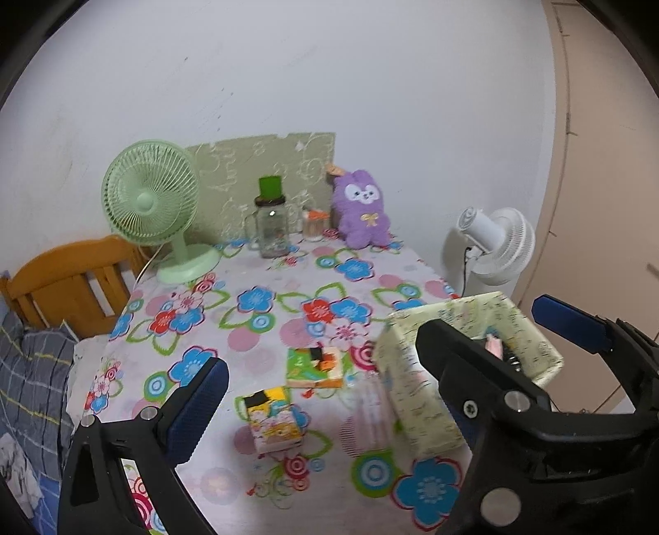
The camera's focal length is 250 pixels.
[INFO] the box at pixel <417, 403> distance from the purple plush toy at pixel <358, 201>: 51.5 centimetres
[INFO] the purple plush toy distance to camera: 61.1 centimetres
[INFO] estimated width of the purple plush toy: 11.8 centimetres
